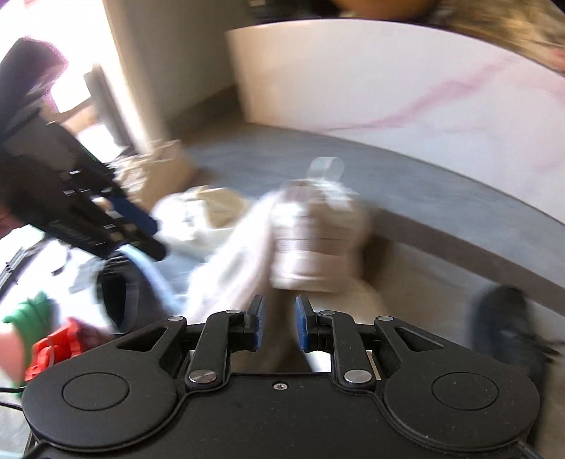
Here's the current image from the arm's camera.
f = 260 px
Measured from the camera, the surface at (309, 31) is 0.453 m away.
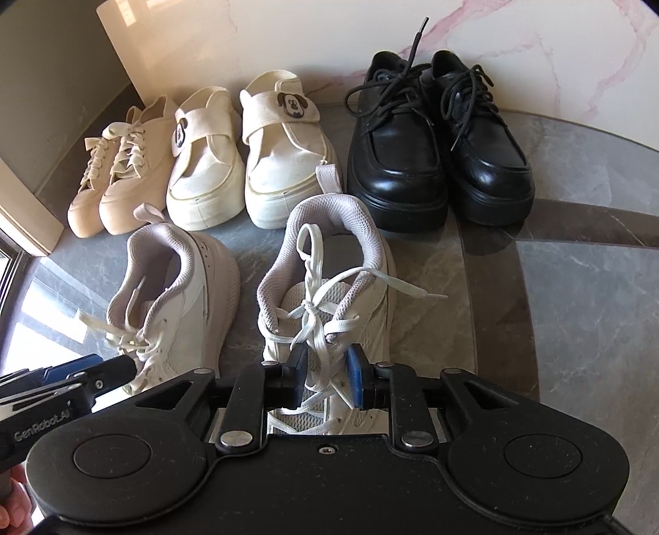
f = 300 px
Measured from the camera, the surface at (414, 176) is 0.238 m away.
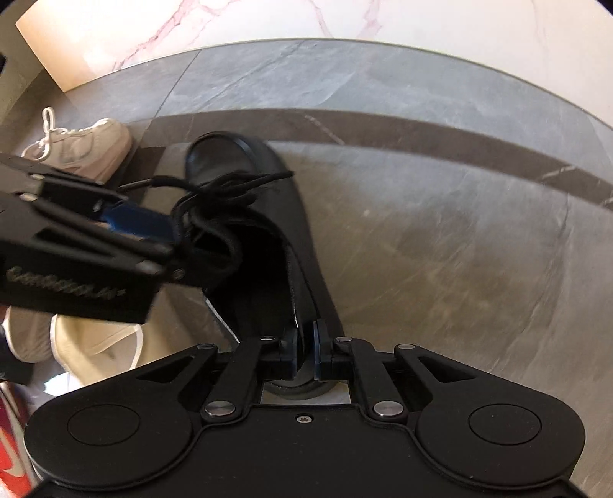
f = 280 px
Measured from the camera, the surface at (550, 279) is 0.289 m away.
